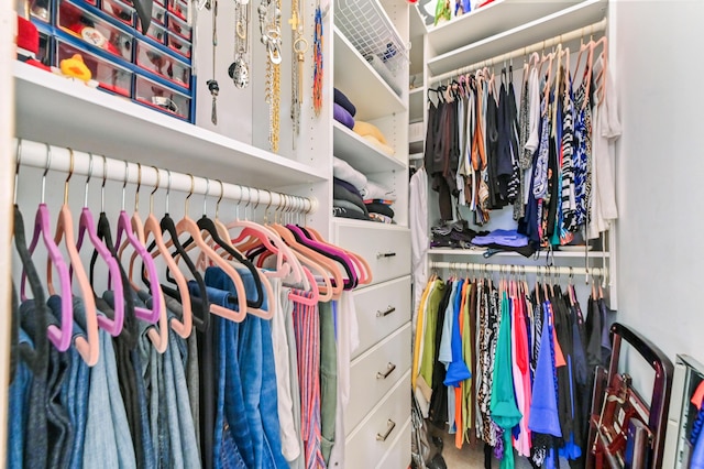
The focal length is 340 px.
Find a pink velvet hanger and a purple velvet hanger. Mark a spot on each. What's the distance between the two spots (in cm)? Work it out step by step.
Pink velvet hanger: at (81, 279), depth ≈ 46.8 cm
Purple velvet hanger: at (59, 266), depth ≈ 44.5 cm
Difference across the image ≈ 2.1 cm
Depth difference = 46.8 - 44.5 = 2.3 cm
Straight-line distance = sqrt(difference across the image^2 + depth difference^2) = sqrt(2.1^2 + 2.3^2) = 3.1 cm
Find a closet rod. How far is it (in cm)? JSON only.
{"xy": [150, 176], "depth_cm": 63.0}
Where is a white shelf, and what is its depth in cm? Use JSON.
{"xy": [141, 133], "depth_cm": 62.0}
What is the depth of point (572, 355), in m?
1.26
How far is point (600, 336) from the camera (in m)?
1.23
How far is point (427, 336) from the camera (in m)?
1.51
